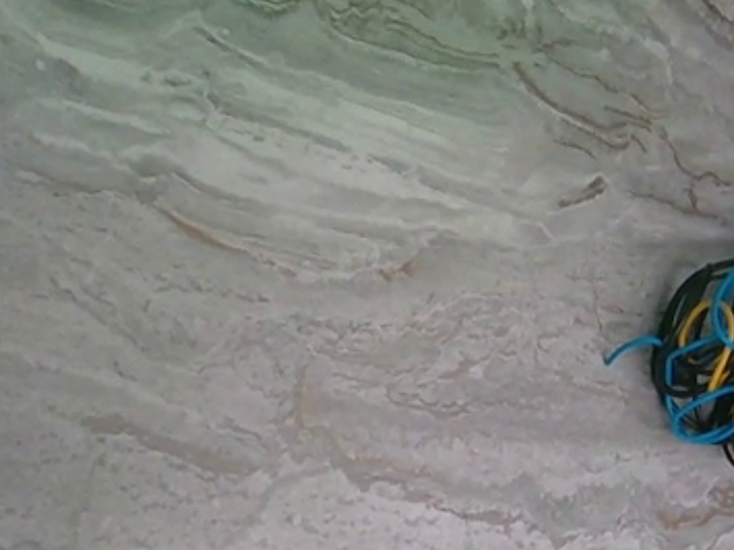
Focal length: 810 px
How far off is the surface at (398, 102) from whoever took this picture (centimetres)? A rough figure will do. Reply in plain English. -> The camera sees the surface at (398, 102) at a depth of 26 centimetres.
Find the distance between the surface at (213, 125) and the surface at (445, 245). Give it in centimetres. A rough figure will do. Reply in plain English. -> Measured point to point, the surface at (213, 125) and the surface at (445, 245) are 8 centimetres apart.
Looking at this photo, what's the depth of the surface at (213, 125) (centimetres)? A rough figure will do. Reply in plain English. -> Judging by eye, the surface at (213, 125) is 23 centimetres from the camera.
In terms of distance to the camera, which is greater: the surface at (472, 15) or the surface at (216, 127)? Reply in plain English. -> Measured from the camera, the farther of the surface at (472, 15) and the surface at (216, 127) is the surface at (472, 15).
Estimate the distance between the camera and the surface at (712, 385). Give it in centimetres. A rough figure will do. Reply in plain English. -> The camera sees the surface at (712, 385) at a depth of 26 centimetres.
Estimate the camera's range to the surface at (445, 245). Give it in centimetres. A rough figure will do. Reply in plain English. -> Relative to the camera, the surface at (445, 245) sits at a depth of 26 centimetres.
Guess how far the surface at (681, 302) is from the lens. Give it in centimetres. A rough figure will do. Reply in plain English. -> Relative to the camera, the surface at (681, 302) sits at a depth of 28 centimetres.
